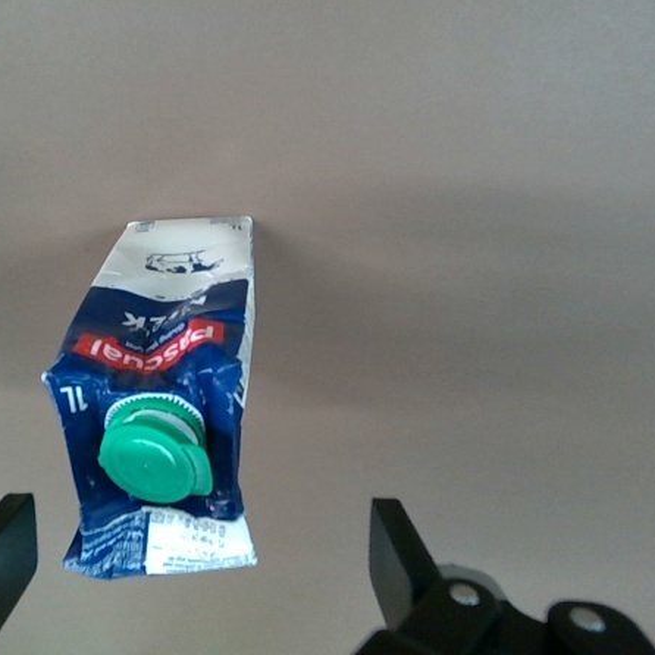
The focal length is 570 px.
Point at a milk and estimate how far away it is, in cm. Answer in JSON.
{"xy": [162, 420], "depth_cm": 16.2}
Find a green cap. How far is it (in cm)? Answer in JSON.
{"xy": [156, 451], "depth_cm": 16.2}
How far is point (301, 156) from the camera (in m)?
0.324
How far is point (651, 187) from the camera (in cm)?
33.3
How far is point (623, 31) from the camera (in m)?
0.301
